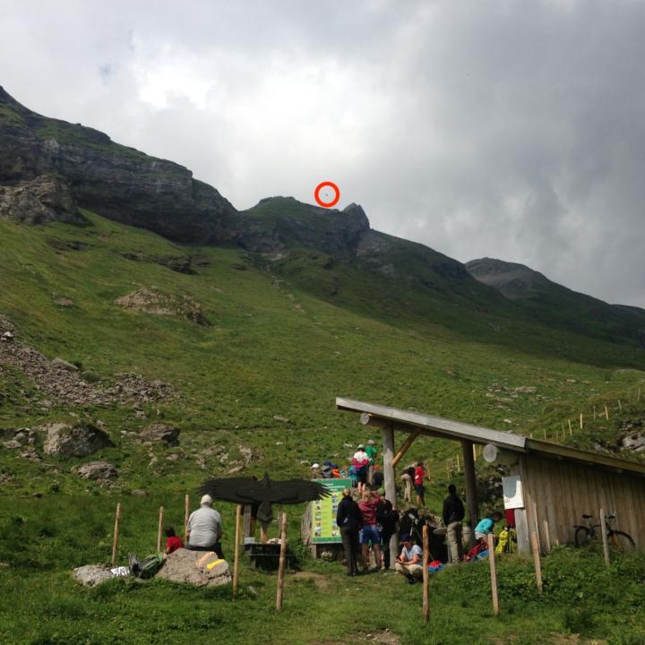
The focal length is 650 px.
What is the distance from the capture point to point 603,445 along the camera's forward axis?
2761cm

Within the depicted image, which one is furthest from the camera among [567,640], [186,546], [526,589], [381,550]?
[381,550]

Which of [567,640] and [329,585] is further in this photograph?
[329,585]

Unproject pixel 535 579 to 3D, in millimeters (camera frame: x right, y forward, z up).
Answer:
(4396, 13414, -5303)

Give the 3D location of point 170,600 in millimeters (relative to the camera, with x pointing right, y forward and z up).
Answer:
(-3028, 12945, -5547)

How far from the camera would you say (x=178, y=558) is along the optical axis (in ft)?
48.7

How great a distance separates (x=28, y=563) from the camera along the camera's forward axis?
54.6 feet

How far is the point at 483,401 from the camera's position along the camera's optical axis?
5578 centimetres

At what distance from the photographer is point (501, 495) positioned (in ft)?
81.0

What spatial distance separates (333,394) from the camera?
57.9 m

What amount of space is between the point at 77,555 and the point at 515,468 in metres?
12.0

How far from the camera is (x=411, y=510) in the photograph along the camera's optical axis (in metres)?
17.8

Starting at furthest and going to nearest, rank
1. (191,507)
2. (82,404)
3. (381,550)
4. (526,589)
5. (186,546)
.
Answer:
1. (82,404)
2. (191,507)
3. (381,550)
4. (186,546)
5. (526,589)

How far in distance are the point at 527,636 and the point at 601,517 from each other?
190 inches

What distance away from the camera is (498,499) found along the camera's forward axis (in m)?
24.5

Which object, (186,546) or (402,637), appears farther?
(186,546)

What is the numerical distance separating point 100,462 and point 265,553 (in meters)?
16.8

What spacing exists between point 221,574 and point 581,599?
738 centimetres

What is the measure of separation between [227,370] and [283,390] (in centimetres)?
645

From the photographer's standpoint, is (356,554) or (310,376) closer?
(356,554)

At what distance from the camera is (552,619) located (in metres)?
12.0

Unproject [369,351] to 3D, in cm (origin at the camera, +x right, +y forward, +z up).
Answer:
(560, 7731, -347)

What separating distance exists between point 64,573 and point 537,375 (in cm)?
6484
